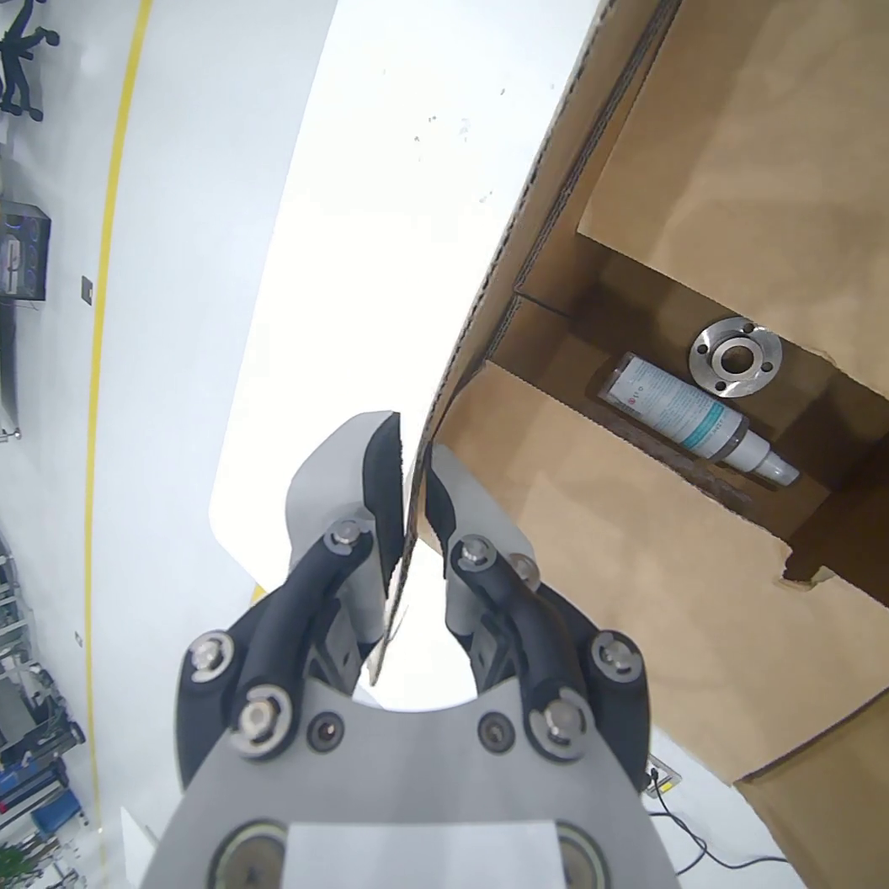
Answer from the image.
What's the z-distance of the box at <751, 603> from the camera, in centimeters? 17.1
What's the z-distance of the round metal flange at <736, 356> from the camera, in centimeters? 27.2
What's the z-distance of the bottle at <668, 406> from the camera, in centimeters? 27.2
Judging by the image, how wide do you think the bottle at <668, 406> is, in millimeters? 39
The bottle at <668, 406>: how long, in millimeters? 147
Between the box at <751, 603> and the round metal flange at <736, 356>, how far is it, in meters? 0.183
